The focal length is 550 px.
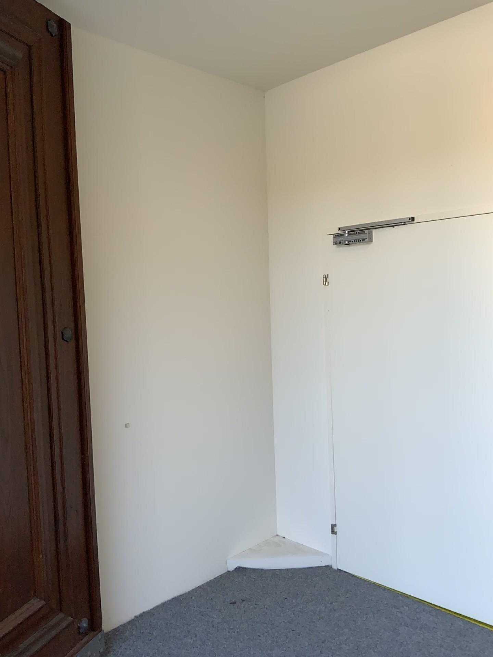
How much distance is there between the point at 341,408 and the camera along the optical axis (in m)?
3.20

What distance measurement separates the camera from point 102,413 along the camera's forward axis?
2.75m

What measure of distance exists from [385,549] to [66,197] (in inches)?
97.3

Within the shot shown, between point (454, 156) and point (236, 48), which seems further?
point (236, 48)

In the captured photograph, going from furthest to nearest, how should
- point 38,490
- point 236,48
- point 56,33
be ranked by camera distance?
point 236,48, point 56,33, point 38,490

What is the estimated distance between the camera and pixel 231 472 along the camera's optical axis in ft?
11.2

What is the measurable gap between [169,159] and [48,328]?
1.29 metres

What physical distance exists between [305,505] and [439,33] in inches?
108

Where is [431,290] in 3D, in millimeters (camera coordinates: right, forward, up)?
(941, 2777, 158)

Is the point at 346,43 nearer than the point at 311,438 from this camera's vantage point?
Yes

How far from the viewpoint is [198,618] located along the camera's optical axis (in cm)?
282

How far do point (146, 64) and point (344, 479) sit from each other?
8.40 ft

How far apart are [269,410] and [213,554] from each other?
0.94 m

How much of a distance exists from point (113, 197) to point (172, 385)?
3.45 ft

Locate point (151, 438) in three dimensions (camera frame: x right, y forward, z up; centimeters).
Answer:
(-51, 295, -63)

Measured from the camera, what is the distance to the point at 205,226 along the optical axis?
3.23m

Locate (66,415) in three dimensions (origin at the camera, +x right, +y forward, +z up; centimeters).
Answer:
(-75, 230, -40)

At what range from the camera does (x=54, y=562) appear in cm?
223

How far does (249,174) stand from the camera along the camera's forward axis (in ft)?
11.5

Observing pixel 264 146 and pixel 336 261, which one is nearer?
pixel 336 261

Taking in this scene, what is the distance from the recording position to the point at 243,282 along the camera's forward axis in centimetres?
347

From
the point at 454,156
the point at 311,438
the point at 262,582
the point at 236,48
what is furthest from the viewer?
the point at 311,438

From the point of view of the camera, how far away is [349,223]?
3.11 meters
